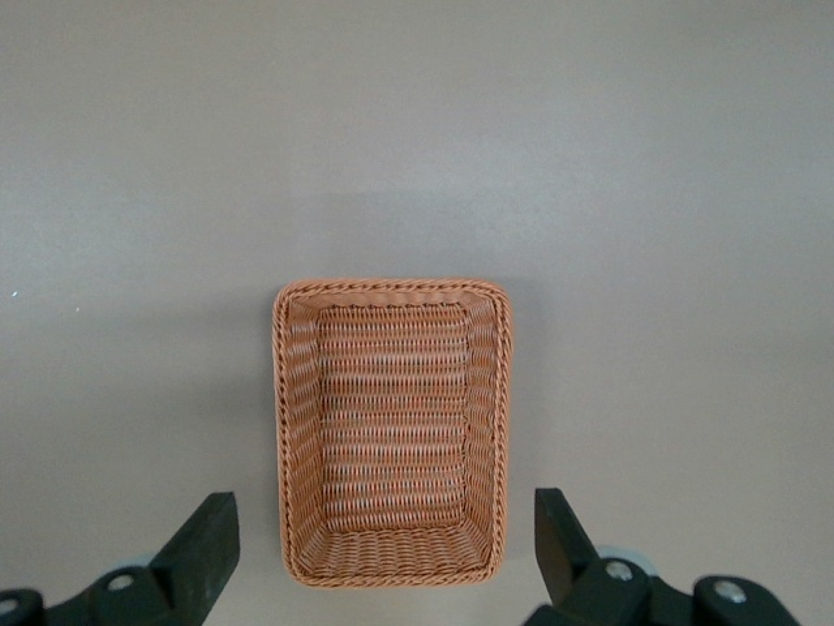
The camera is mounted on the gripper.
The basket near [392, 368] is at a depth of fifty-seven centimetres.
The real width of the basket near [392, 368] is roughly twenty-four centimetres.
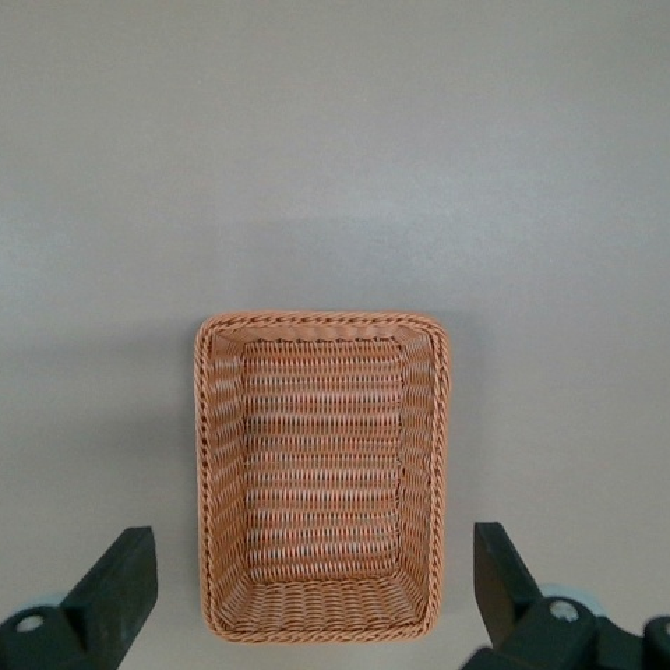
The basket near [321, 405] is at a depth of fifty-seven centimetres.
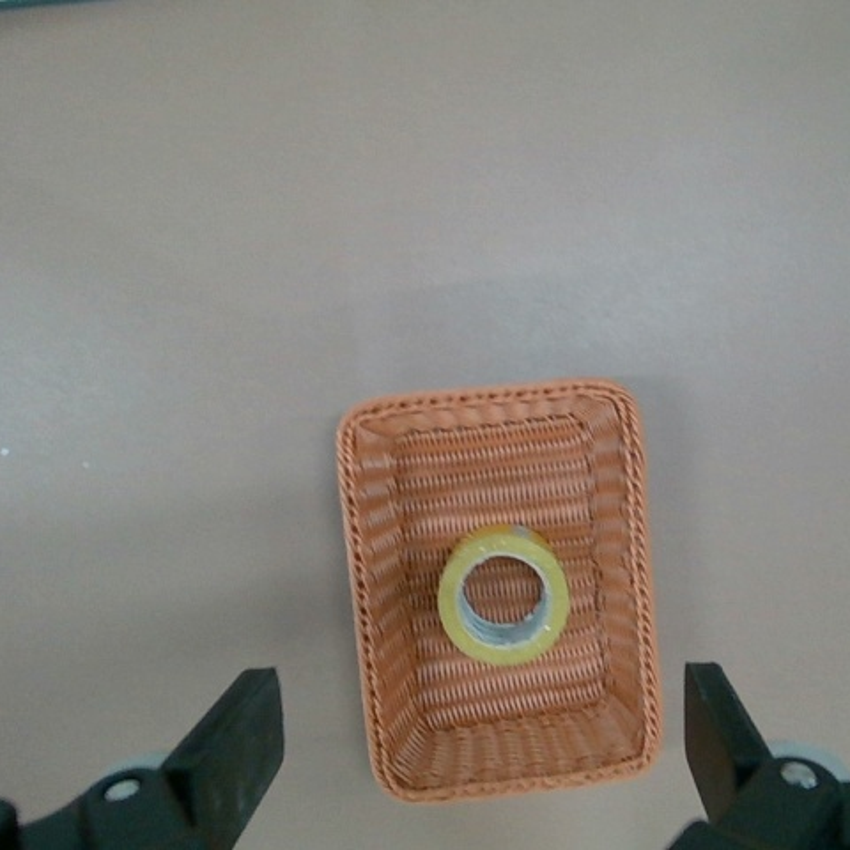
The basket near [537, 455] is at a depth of sixty centimetres.
